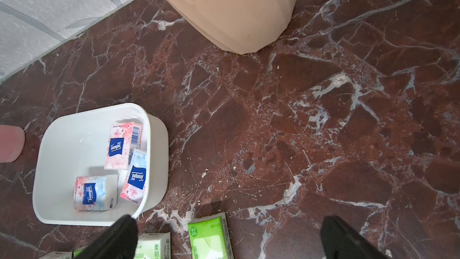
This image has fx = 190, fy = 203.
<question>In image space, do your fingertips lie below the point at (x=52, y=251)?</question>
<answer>no</answer>
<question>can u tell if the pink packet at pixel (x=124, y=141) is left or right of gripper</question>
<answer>left</answer>
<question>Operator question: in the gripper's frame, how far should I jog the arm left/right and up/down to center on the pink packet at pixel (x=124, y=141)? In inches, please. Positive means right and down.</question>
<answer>-7, 4</answer>
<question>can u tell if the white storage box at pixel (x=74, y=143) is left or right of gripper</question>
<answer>left</answer>
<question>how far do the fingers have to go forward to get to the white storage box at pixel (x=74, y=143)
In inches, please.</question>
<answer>10</answer>
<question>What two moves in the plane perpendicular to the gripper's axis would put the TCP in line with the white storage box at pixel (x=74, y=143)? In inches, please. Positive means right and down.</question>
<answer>-12, 6</answer>
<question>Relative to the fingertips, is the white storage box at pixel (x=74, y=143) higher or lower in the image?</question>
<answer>higher</answer>
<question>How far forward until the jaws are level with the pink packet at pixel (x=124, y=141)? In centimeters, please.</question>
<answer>21</answer>
